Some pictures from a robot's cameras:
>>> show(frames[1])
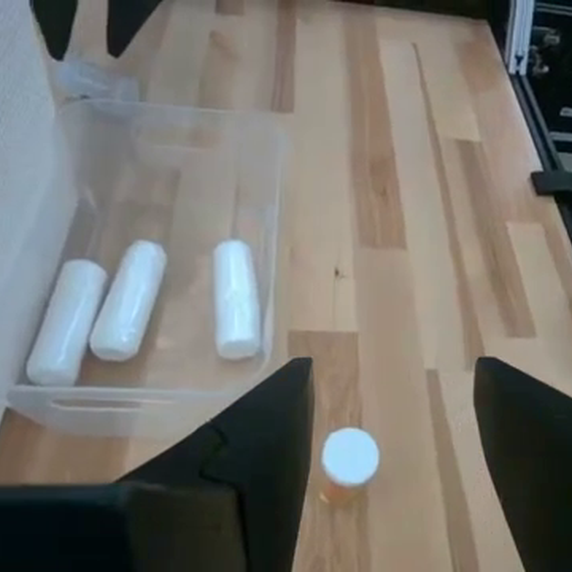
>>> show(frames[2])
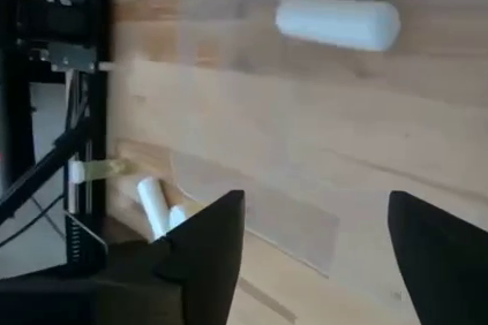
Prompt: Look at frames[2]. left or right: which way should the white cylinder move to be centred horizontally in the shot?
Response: Left.

